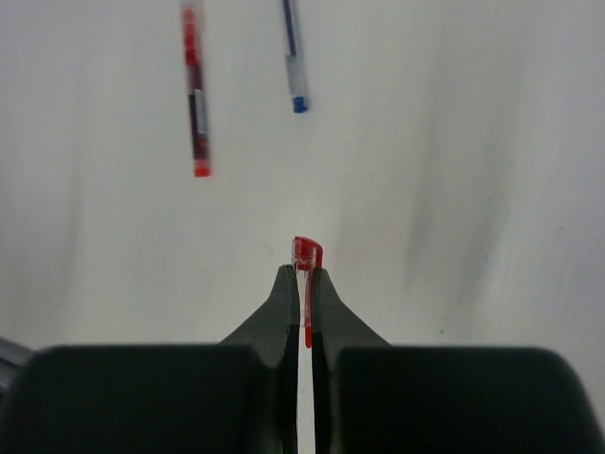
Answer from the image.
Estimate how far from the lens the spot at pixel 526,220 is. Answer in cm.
Roughly 19.9 centimetres.
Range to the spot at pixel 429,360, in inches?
I'd estimate 1.3 inches.
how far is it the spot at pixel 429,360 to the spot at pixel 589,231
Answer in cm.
Roughly 20.4 centimetres in a straight line.
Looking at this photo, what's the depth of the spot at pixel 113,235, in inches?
It's roughly 12.0 inches from the lens.
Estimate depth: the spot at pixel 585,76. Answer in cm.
18.7 centimetres.
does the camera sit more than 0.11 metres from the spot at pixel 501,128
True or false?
true
